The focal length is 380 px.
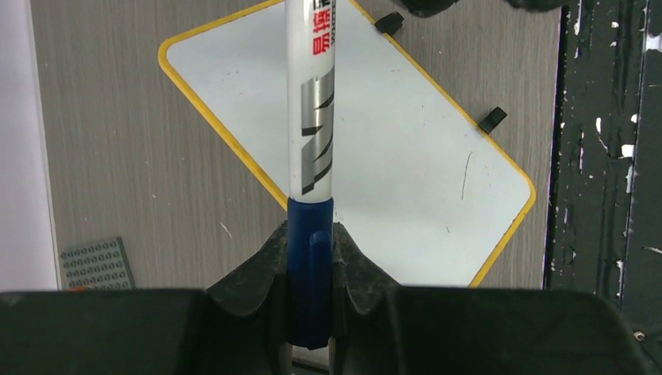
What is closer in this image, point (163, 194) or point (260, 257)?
point (260, 257)

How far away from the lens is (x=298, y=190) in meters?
0.085

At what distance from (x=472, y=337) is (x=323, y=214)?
0.056 m

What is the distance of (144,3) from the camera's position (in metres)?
0.490

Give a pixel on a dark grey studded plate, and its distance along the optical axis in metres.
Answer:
(96, 264), 0.575 metres

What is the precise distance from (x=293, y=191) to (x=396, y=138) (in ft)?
0.837

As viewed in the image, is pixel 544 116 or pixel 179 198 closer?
pixel 544 116

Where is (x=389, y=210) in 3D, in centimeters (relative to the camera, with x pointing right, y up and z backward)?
(4.4, -1.7, -29.4)

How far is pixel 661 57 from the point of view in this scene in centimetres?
34.0

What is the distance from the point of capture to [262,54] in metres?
0.315

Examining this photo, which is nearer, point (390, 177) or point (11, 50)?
point (390, 177)

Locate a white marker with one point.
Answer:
(320,101)

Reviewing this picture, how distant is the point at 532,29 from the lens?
0.368 m

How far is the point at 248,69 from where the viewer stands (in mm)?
302

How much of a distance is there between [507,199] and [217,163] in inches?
13.47

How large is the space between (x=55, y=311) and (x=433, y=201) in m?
0.301

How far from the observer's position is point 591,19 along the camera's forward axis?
13.89 inches

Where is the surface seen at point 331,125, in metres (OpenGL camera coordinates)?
(0.000, 0.014, -0.084)

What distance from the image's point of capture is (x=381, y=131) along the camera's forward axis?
32.7cm
